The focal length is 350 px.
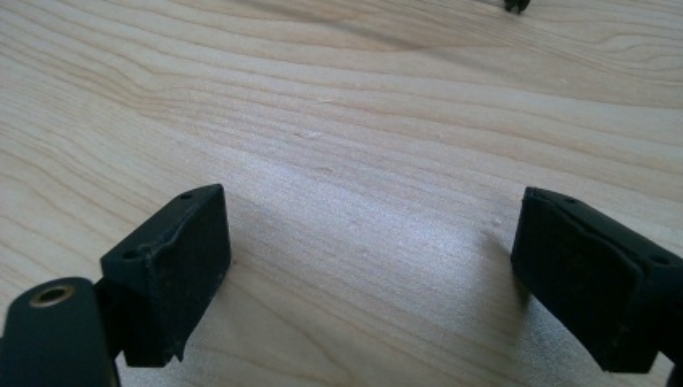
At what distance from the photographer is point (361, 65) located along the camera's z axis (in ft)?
0.445

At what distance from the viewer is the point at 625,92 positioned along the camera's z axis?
0.130 meters

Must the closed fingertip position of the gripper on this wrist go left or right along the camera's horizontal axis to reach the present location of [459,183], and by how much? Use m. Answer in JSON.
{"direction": "right", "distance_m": 0.030}

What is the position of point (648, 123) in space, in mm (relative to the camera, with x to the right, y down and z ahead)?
(109, -25, 123)

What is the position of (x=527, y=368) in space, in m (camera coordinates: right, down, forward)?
(0.048, 0.045, 0.089)

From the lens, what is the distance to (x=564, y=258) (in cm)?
7.3

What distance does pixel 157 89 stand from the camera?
131mm

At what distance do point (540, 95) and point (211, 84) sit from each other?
12.3 cm

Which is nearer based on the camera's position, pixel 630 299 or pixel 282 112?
pixel 630 299

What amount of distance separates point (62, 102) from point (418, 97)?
0.132 meters

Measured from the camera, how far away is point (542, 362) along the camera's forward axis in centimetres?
9.0

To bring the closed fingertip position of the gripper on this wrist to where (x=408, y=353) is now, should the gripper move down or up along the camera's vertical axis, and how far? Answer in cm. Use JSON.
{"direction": "down", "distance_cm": 3.5}

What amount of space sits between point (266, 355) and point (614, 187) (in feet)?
0.389

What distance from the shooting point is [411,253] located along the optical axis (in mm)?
103

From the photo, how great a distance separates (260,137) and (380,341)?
0.247 feet

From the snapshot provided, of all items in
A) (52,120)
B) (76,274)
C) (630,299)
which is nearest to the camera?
(630,299)

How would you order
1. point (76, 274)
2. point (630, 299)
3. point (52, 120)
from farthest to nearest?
point (52, 120) > point (76, 274) > point (630, 299)

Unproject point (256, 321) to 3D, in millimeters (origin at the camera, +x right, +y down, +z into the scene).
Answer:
(-23, 35, 95)

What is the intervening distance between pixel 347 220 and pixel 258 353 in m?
0.044

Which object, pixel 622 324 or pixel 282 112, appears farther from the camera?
pixel 282 112

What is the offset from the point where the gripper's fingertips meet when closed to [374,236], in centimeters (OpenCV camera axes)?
(0.1, 0.6, -0.7)

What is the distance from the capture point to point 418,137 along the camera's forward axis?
12.1 cm

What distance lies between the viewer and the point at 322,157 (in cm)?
11.7

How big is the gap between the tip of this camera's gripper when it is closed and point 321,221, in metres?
0.016

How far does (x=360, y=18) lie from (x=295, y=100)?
0.051 metres

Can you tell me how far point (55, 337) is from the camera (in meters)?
0.051

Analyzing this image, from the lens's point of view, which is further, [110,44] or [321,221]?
[110,44]
